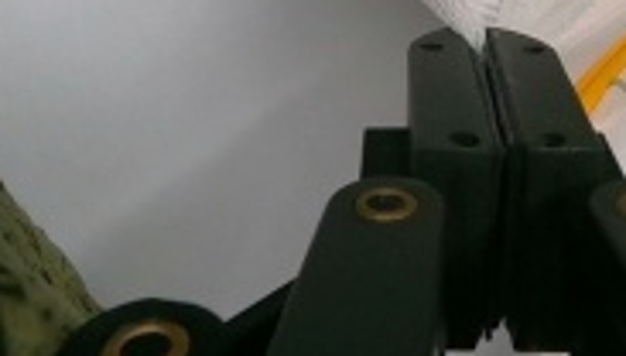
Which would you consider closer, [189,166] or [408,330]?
[408,330]

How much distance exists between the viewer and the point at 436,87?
0.318ft

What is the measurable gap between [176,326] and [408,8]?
0.477ft

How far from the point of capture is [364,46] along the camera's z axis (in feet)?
0.619

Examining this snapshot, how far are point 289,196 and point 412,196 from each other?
3.88 inches

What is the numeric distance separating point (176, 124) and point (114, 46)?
0.025 m

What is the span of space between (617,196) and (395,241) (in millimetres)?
24

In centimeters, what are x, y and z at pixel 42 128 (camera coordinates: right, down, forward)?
(-5.7, -1.1, 17.1)

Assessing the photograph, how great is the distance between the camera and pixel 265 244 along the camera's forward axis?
168 mm

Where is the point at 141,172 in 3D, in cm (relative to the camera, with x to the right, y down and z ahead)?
(-3.6, -0.2, 17.0)

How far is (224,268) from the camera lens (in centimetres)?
16.5

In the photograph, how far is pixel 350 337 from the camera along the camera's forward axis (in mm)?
59

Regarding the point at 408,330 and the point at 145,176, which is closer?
the point at 408,330

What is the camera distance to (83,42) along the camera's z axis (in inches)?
7.05

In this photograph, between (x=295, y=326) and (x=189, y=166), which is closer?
(x=295, y=326)

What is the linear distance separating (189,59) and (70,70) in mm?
26

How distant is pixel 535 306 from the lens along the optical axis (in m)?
0.084

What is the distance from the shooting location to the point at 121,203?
16.7 centimetres

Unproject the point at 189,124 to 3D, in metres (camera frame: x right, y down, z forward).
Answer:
(-0.027, -0.012, 0.175)

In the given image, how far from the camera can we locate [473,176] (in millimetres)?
82

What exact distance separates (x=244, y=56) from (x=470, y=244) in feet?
0.366
